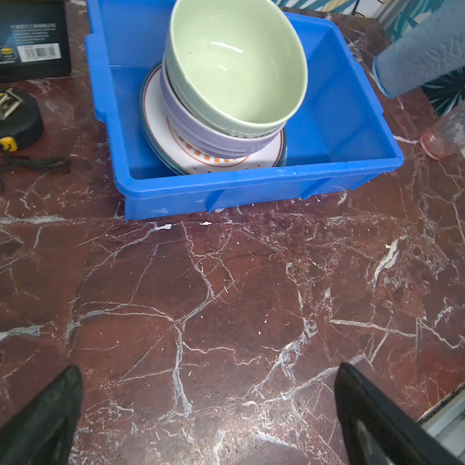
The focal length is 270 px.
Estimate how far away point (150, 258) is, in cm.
30.9
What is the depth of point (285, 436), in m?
0.287
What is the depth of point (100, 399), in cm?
25.0
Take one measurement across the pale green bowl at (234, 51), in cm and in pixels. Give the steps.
Actual span: about 15.2 cm
Edges: (175, 5), (292, 114)
Span in the image = sqrt((292 - 175)^2 + (114 - 5)^2) = 160 px
